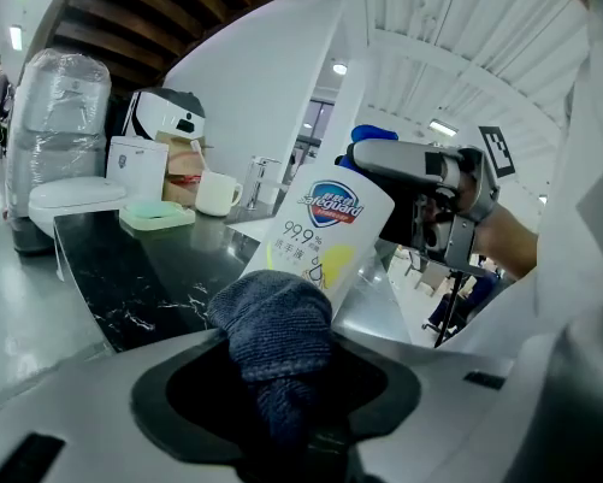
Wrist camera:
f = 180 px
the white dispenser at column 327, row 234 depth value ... 13.1 centimeters.
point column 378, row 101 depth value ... 265.4 centimeters.
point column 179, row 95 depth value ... 85.4 centimeters.
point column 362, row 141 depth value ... 14.2 centimeters.
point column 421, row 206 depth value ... 19.1 centimeters.
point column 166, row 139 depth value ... 78.5 centimeters.
